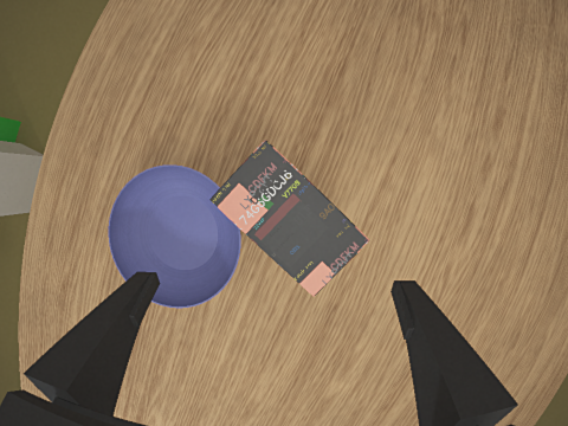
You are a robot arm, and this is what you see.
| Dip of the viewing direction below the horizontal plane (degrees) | 85 degrees |
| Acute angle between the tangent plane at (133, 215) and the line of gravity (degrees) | 45 degrees |
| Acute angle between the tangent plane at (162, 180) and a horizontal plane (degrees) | 49 degrees |
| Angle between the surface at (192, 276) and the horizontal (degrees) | 37 degrees |
